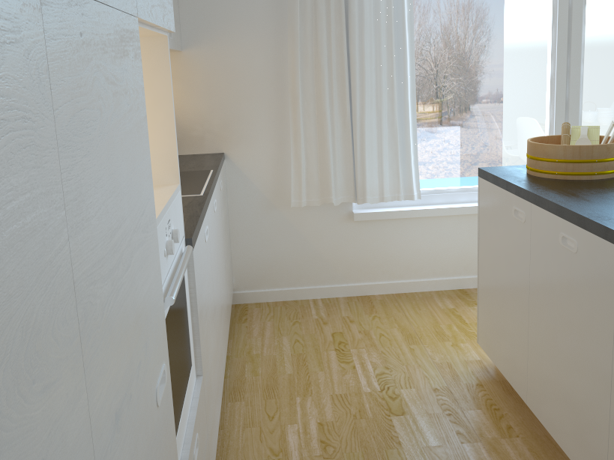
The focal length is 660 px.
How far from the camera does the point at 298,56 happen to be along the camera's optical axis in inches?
148

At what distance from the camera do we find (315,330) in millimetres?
3694

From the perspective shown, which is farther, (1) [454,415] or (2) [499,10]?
(2) [499,10]

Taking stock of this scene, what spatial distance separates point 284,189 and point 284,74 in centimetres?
69

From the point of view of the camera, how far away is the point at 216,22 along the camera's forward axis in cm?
375

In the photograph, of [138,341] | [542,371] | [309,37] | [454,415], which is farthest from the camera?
[309,37]

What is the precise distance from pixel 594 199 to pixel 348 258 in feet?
6.68

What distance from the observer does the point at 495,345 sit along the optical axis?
2947 mm

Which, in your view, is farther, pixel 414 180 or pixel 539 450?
pixel 414 180

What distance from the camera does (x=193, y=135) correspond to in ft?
12.8

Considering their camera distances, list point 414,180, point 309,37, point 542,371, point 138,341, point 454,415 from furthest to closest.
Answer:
point 414,180 > point 309,37 > point 454,415 > point 542,371 > point 138,341

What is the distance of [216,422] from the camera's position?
248 centimetres

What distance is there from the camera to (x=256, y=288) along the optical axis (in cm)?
415

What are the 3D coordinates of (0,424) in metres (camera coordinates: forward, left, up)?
(0.55, 0.25, -0.16)

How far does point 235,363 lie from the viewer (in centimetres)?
334

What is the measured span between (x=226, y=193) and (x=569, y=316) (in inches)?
89.5

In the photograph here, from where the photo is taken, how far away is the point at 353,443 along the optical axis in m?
2.61

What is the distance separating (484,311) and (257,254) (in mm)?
1537

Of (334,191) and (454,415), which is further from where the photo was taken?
(334,191)

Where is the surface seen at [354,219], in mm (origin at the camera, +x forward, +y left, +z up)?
(4036, -287, 62)

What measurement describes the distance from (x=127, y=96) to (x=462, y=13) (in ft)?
10.6

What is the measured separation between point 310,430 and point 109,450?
1.91 meters

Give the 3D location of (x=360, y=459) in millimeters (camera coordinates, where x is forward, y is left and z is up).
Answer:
(2504, -197, -850)
